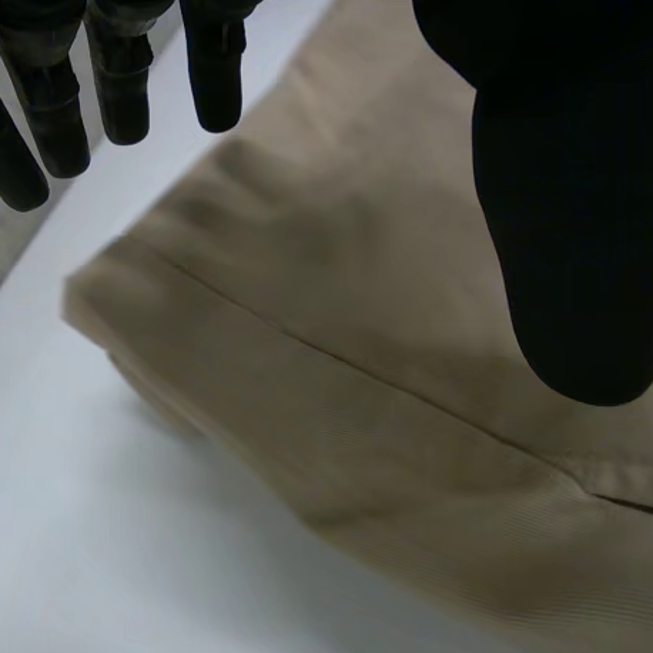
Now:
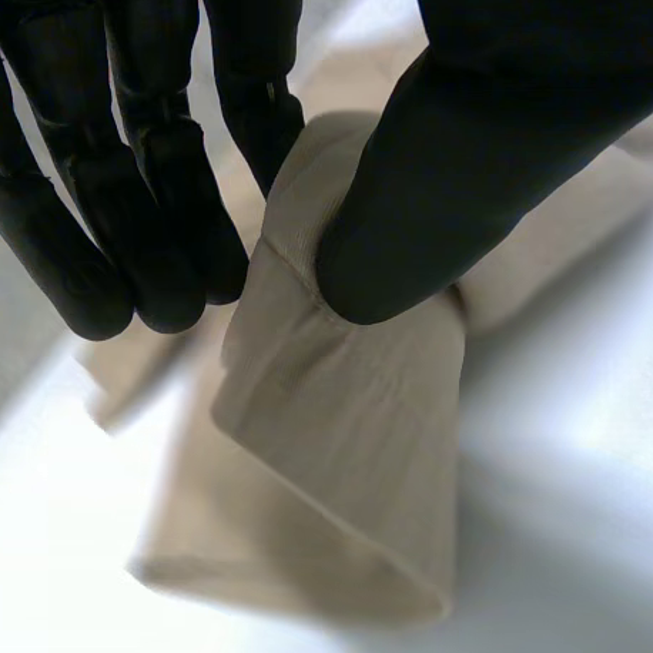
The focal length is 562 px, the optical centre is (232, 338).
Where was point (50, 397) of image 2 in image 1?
out of view
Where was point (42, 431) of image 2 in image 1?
out of view
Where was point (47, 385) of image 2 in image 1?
out of view
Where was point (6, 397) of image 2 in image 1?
out of view
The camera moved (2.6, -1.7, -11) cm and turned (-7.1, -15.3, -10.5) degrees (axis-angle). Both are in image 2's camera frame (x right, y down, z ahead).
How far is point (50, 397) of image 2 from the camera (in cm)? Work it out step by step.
Same point in image 1: out of view, so can't triangulate
Depth by eye ≈ 56.4 cm
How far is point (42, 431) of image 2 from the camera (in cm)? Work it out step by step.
Same point in image 1: out of view, so can't triangulate
Depth by eye ≈ 52.8 cm
